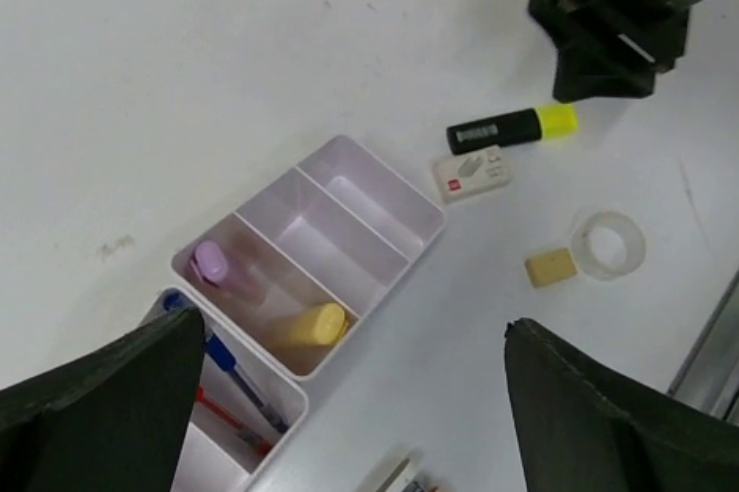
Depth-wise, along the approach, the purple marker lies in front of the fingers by 12.1 cm.
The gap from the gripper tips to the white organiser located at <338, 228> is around 27.0 cm.
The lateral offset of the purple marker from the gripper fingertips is 8.1 cm to the left.
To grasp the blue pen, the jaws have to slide left.
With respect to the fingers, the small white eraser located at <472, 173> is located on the right.
